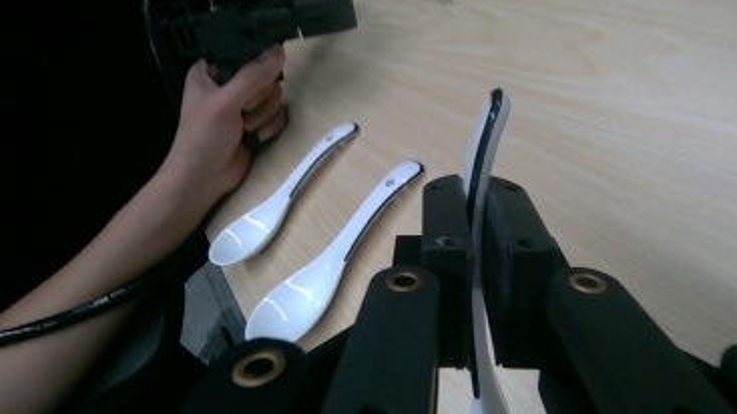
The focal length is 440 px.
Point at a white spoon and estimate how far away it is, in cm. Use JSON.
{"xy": [243, 238], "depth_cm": 29.7}
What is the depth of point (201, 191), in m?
0.34
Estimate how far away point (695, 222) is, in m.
0.16
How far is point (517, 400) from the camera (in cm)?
16.7
